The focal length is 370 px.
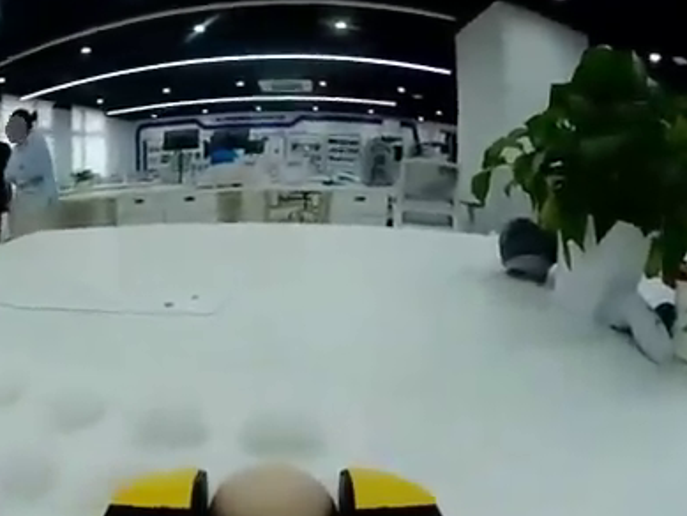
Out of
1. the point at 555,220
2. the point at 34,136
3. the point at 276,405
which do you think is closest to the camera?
the point at 276,405

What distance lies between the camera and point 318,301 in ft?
1.312

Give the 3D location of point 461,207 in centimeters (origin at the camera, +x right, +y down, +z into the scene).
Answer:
(92.2, -39.7, 277.6)

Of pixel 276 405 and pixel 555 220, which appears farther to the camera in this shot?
pixel 555 220

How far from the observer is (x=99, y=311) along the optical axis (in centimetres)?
32.8

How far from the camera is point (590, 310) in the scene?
0.405 m

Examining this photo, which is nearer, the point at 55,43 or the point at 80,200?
the point at 80,200

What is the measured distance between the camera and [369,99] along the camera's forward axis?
5394 mm

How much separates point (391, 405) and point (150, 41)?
16.786ft

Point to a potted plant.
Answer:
(620, 152)

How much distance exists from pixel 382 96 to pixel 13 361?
5.853 meters

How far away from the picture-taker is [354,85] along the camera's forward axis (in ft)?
17.285

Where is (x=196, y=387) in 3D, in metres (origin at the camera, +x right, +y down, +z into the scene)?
(-0.096, 0.087, 0.224)

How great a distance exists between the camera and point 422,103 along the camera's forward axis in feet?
17.900

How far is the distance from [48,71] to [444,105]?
5.983 m

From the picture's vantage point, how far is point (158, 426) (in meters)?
0.179

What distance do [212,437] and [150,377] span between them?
0.083 meters

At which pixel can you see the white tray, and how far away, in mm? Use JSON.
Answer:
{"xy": [55, 426], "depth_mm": 155}

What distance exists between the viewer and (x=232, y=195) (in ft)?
8.679
